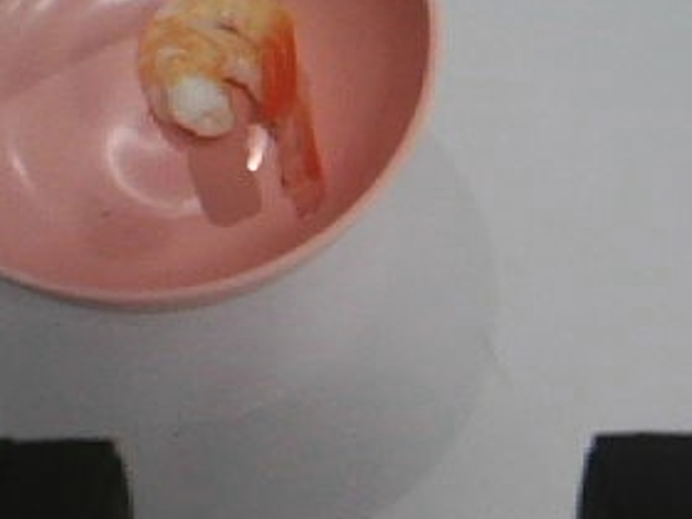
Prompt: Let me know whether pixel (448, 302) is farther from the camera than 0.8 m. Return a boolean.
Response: False

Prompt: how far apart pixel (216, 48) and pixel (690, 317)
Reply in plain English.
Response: The 3D distance between pixel (216, 48) and pixel (690, 317) comes to 0.142 m.

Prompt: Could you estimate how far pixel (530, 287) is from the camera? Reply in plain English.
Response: Pixel (530, 287) has a depth from the camera of 0.322 m.

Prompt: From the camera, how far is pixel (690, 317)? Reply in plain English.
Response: The z-distance from the camera to pixel (690, 317) is 0.322 m.

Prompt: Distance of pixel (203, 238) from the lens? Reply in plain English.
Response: The distance between the lens and pixel (203, 238) is 0.309 m.

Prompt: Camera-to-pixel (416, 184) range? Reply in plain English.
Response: Pixel (416, 184) appears at a camera distance of 0.330 m.

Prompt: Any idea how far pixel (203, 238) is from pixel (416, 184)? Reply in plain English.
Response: A string stretched from pixel (203, 238) to pixel (416, 184) would measure 0.061 m.

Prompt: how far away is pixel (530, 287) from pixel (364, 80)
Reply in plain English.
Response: The direct distance between pixel (364, 80) and pixel (530, 287) works out to 0.071 m.

